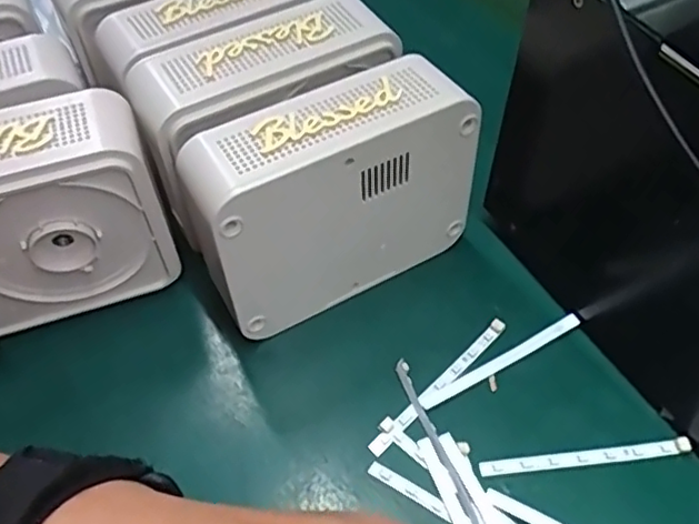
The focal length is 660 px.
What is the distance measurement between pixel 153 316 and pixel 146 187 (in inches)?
3.19

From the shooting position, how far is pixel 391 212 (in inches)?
11.89

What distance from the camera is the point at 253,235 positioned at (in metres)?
0.264

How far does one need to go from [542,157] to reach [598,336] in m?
0.094

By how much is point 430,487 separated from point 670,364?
12.9cm

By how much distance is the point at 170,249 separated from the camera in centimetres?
31.6

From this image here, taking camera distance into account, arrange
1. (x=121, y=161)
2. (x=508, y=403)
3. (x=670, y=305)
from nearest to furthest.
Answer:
1. (x=121, y=161)
2. (x=508, y=403)
3. (x=670, y=305)

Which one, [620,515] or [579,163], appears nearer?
[620,515]

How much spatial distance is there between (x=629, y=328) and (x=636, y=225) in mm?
57

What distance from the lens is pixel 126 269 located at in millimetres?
316

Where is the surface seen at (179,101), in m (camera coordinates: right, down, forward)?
(-0.071, -0.067, 0.278)

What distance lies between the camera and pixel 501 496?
0.880ft

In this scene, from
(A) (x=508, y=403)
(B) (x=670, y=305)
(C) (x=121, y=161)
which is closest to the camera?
(C) (x=121, y=161)

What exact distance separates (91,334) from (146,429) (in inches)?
2.17

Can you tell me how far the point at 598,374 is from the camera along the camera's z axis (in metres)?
0.302

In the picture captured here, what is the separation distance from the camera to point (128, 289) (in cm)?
32.7

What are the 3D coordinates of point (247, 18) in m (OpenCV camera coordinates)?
(-0.048, -0.115, 0.311)

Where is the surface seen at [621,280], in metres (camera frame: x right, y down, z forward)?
(0.137, 0.009, 0.333)

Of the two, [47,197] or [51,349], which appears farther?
[51,349]

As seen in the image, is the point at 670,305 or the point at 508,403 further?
the point at 670,305

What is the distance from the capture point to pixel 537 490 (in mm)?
273

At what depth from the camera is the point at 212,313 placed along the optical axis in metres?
0.327

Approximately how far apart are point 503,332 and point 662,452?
8.4cm
